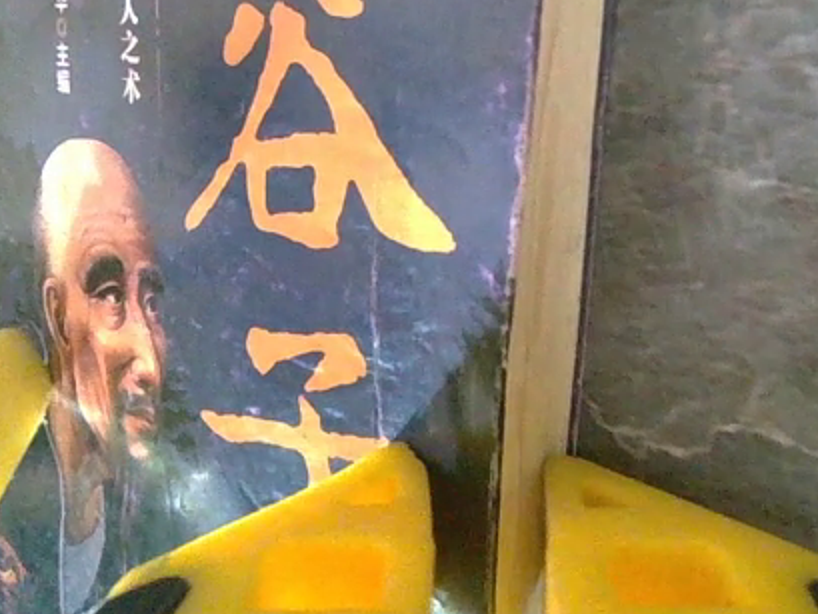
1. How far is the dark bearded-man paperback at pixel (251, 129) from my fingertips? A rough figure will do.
6 centimeters away.
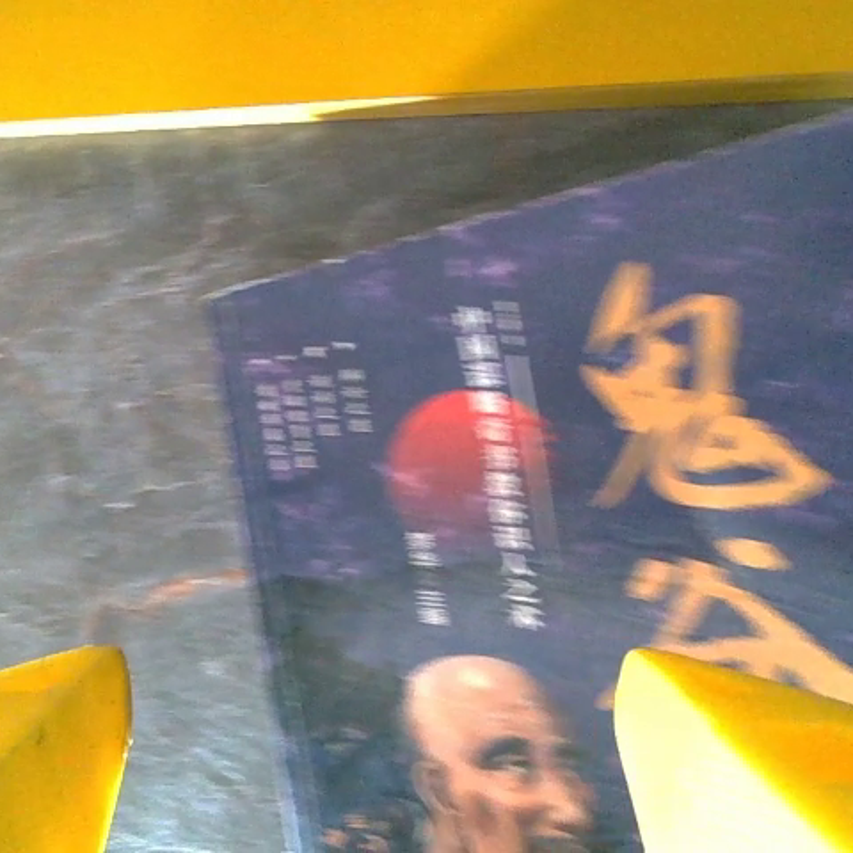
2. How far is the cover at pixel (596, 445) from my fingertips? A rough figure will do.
6 centimeters away.
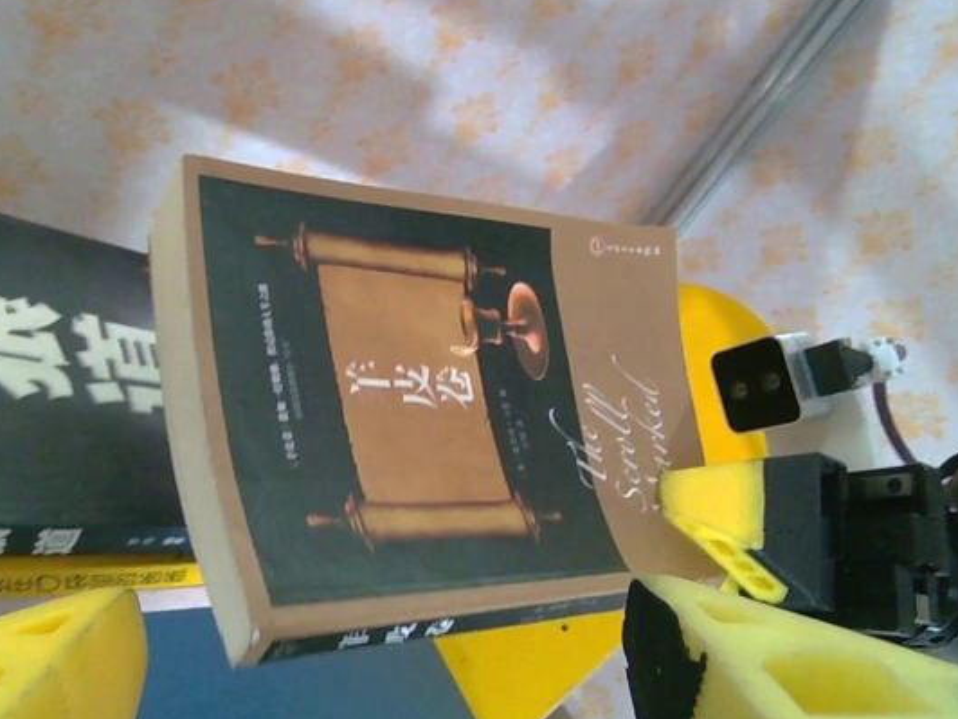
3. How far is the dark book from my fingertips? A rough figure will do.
17 centimeters away.
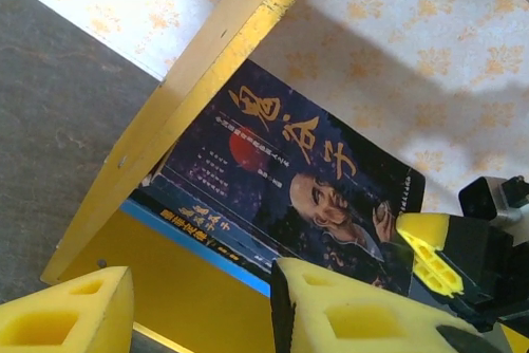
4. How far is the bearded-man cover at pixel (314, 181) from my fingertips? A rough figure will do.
26 centimeters away.
